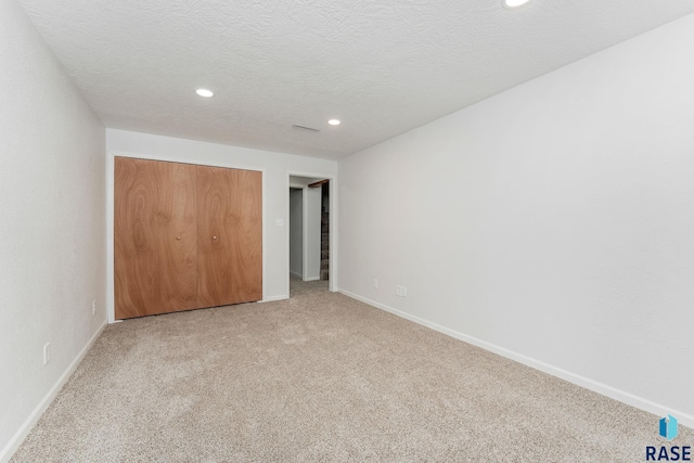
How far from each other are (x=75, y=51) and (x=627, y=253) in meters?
3.88

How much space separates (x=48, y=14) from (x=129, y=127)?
1989 mm

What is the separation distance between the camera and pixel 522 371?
2254 mm

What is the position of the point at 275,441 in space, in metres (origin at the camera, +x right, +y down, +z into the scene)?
(-0.38, 1.11, 1.51)

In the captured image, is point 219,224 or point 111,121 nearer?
point 111,121

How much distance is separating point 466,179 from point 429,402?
2.02 m

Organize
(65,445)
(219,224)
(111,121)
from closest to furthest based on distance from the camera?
(65,445) < (111,121) < (219,224)

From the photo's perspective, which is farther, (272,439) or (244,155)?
(244,155)

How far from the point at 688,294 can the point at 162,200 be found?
488cm

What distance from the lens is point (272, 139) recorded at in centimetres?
379

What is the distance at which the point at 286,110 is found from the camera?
286 centimetres

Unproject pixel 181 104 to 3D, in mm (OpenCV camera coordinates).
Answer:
(-1583, -1215, 2732)

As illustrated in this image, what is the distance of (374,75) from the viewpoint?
222 centimetres

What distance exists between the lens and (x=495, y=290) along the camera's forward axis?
260 cm

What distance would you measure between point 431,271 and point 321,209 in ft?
12.6

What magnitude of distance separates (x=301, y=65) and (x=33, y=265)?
208cm

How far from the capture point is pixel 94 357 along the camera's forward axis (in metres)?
2.48

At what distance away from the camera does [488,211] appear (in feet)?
8.67

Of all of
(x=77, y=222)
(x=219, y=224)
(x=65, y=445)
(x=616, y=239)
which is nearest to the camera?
(x=65, y=445)

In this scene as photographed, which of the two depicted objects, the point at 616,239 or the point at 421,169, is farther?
the point at 421,169

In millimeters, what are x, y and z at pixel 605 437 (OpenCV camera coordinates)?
(1404, 1119, 1550)

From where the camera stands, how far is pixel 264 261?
4.40 metres

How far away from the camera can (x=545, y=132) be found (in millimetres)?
2238
